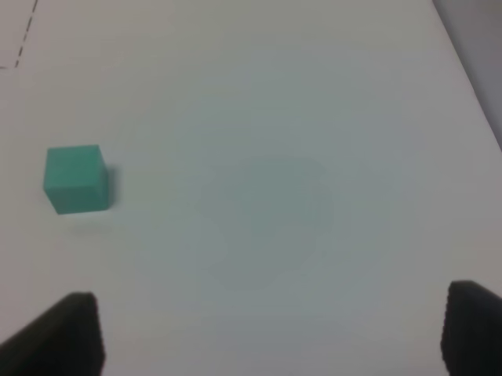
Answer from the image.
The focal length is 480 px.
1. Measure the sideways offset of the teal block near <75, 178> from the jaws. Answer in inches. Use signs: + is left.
5.3
